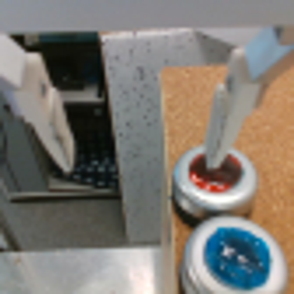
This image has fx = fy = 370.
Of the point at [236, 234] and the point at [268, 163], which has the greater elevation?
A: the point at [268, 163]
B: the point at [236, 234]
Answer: B
